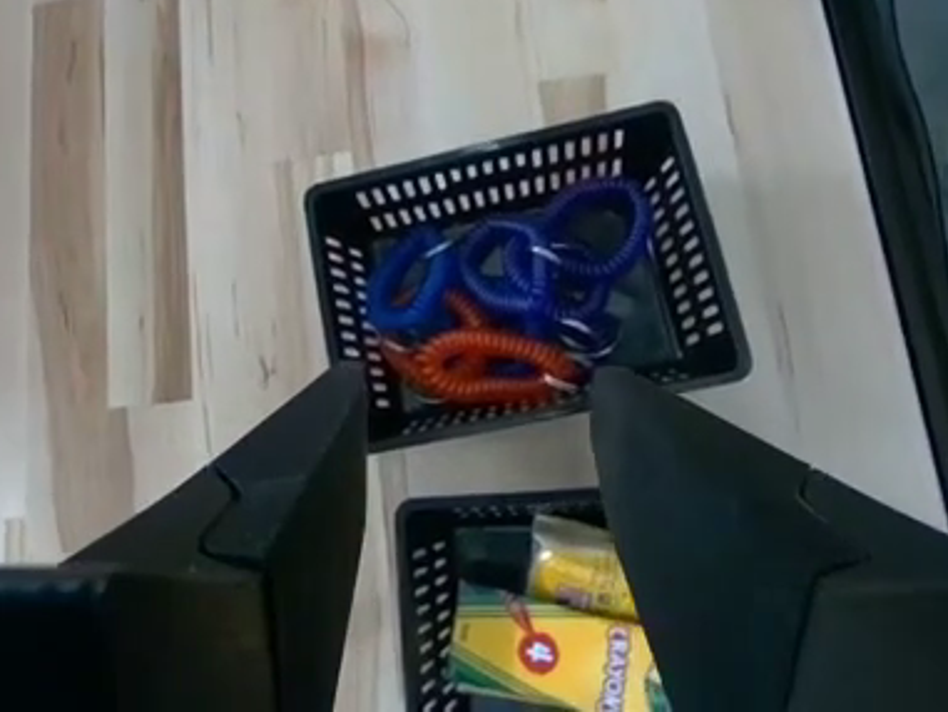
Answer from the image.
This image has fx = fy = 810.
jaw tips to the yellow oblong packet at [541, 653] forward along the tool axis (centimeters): 14.2
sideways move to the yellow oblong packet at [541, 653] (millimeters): right by 43
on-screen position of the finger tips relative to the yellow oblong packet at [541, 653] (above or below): above
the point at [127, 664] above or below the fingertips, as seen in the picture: below
